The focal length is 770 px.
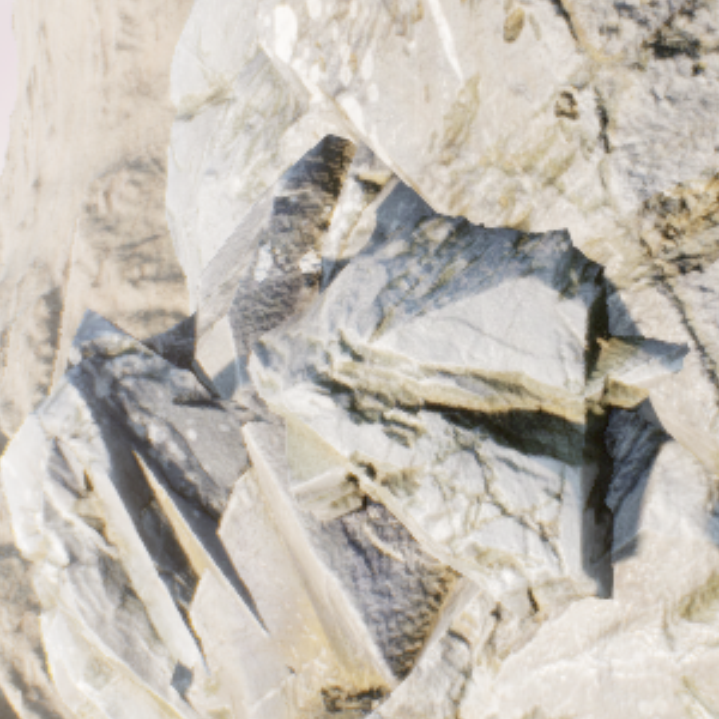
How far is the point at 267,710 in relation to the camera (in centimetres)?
1422

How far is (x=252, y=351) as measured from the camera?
1413cm

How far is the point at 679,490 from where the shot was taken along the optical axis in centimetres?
981

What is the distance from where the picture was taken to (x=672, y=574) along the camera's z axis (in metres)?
9.88

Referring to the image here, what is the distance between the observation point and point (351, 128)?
13.5 metres

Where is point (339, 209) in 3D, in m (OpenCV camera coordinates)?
(-0.32, -2.68, 13.48)

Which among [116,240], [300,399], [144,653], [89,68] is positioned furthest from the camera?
[89,68]

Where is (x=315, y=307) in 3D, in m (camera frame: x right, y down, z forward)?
(-0.70, -0.92, 13.17)

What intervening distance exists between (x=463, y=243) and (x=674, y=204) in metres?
3.15

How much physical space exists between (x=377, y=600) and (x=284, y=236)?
21.5ft

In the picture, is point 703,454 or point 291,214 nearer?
point 703,454

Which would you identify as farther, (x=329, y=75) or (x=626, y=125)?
(x=329, y=75)

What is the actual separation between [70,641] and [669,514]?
14660 millimetres

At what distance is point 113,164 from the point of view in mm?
36027

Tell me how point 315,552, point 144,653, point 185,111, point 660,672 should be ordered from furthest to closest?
point 185,111
point 144,653
point 315,552
point 660,672

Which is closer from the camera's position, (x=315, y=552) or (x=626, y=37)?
(x=626, y=37)

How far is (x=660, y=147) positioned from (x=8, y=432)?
31.0 m

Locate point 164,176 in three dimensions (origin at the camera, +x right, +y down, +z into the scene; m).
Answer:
(-7.73, -7.52, 31.60)

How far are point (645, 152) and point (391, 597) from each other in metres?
7.77

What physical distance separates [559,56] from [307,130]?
581cm

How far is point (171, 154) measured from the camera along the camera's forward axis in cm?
2435

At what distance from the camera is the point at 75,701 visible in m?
20.1

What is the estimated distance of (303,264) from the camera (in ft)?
46.1
